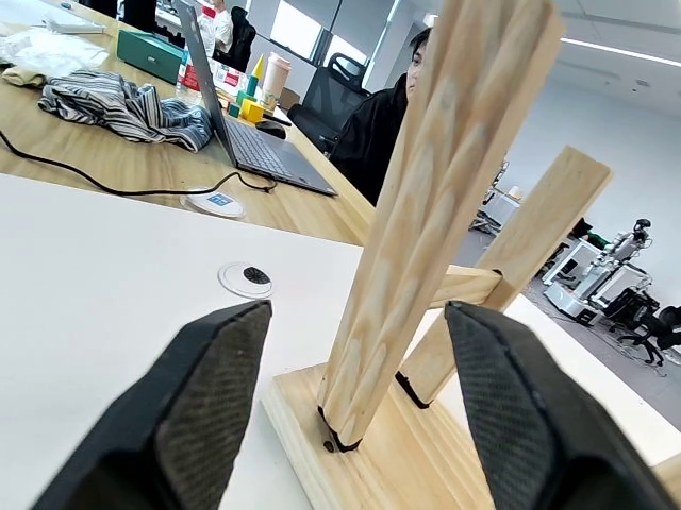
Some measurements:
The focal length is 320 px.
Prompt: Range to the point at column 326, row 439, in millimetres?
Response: 202 mm

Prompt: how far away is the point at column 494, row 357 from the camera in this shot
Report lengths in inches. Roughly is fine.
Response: 3 in

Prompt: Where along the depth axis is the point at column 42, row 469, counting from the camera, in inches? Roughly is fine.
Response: 6 in

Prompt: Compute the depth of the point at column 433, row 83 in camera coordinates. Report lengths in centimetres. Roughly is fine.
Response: 11 cm

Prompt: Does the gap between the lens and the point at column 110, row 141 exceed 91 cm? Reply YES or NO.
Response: NO

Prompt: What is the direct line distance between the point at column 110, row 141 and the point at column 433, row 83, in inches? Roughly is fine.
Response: 22 in

